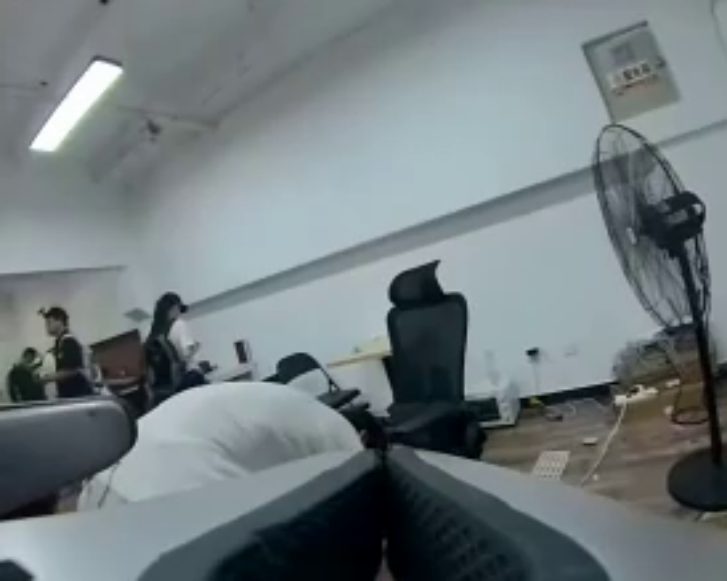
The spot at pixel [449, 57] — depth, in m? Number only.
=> 2.69
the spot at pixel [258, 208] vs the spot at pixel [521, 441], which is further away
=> spot at pixel [258, 208]
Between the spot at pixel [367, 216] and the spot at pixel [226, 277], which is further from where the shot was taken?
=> spot at pixel [226, 277]
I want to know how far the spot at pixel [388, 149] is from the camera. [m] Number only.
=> 3.04
